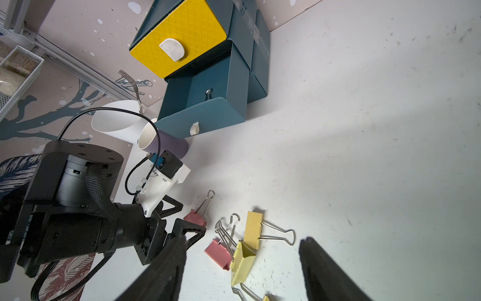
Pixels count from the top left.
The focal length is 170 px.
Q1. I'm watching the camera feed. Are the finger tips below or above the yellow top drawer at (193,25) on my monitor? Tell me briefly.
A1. The finger tips appear below the yellow top drawer at (193,25) in the image.

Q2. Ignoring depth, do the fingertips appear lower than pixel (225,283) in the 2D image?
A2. No.

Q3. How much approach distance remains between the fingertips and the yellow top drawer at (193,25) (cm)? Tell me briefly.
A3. I'd say 25.0 cm.

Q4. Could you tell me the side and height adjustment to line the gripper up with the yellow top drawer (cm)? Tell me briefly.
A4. Shift it 7.7 cm to the left and 13.0 cm up.

